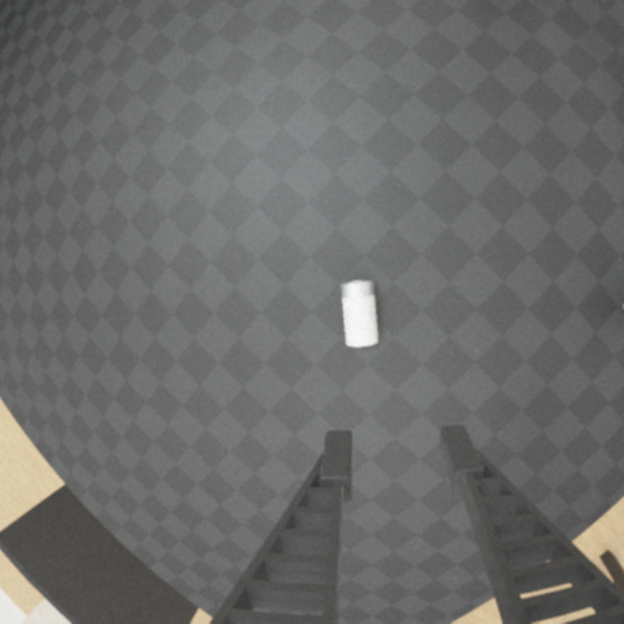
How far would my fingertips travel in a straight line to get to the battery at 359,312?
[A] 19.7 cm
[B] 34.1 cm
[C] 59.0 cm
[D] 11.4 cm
[A] 19.7 cm
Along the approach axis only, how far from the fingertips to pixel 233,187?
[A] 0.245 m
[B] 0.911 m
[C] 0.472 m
[A] 0.245 m
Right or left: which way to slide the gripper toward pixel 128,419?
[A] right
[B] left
[B] left
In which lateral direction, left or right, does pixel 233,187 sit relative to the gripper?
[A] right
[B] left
[B] left
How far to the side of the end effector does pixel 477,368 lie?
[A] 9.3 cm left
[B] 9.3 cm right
[B] 9.3 cm right
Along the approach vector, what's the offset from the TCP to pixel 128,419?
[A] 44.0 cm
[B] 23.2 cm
[B] 23.2 cm
